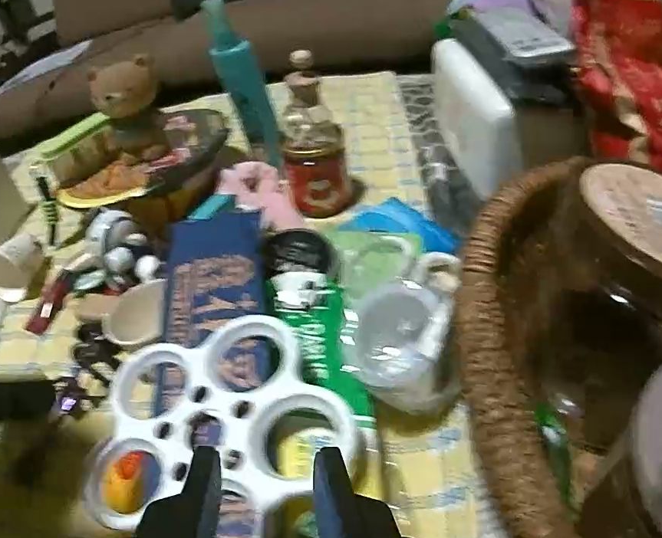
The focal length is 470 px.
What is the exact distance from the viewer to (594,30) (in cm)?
21.2

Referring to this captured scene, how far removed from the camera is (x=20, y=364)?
0.287m

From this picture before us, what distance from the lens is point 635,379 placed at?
0.165 m

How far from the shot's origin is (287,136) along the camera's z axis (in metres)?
0.330

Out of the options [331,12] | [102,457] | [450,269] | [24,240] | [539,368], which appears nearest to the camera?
[102,457]

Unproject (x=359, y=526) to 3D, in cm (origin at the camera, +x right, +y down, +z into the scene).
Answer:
(0.7, 4.9, 8.1)

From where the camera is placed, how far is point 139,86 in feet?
1.095

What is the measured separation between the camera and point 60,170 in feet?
1.172

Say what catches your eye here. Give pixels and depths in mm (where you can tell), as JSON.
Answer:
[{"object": "blue packet", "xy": [216, 306], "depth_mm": 224}, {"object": "white ring holder", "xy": [228, 437]}, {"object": "wicker basket", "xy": [488, 383], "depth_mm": 157}]

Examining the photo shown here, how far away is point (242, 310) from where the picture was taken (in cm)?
22.0

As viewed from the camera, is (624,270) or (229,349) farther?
(229,349)

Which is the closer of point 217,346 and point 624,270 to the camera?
point 624,270

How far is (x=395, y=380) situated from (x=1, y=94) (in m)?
1.411

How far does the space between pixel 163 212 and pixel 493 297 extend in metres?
0.271

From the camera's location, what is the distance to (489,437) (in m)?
0.145

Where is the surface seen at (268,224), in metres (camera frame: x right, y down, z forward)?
(-0.045, -0.033, 0.343)

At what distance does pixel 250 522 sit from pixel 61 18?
1876 millimetres

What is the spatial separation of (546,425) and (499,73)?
0.228 m
